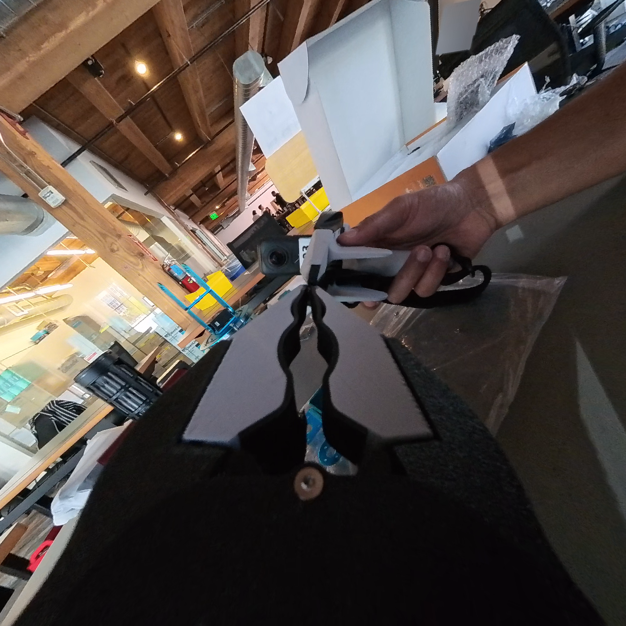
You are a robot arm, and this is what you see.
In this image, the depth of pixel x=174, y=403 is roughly 3 inches.
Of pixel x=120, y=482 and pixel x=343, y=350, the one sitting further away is pixel x=343, y=350.
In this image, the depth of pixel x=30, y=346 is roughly 147 inches.
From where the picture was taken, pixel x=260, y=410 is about 3 inches away.
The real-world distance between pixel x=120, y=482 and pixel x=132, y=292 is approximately 190 inches.
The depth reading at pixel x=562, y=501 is 5 inches.
